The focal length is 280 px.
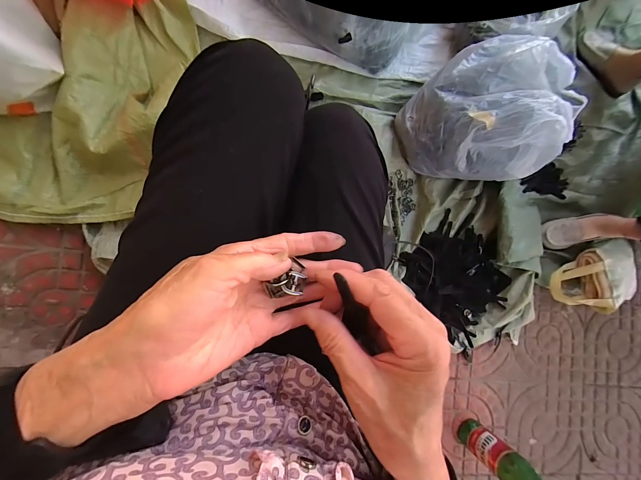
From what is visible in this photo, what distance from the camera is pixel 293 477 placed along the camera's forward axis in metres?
0.159

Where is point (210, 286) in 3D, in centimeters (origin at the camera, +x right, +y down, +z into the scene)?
(-6.4, 2.7, 16.4)

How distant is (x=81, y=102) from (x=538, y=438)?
132.5 centimetres

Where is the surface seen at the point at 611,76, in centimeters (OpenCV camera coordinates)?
(76.4, -43.1, 74.2)

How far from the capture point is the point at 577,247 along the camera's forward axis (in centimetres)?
79.1

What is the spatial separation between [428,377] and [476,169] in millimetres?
577

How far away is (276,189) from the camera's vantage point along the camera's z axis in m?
0.255

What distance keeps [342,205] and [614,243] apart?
2.983ft

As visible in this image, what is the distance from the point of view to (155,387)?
0.517ft

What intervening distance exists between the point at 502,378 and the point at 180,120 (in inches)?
36.95

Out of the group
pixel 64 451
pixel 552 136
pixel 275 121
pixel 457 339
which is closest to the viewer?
pixel 64 451

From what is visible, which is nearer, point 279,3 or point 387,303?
point 387,303

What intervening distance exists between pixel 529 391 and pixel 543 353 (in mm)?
112

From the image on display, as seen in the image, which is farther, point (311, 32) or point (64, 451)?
point (311, 32)

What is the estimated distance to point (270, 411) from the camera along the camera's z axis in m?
0.218

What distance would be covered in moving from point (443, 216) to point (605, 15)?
0.718 metres

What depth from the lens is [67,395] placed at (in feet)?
0.483

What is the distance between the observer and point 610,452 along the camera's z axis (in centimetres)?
80.9

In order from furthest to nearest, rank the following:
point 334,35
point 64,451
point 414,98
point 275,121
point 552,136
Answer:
point 414,98
point 334,35
point 552,136
point 275,121
point 64,451

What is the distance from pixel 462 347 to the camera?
723 mm

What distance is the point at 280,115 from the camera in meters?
0.245

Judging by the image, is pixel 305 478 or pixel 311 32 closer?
pixel 305 478

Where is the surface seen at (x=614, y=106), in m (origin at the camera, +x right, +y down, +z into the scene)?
(0.799, -0.362, 0.766)
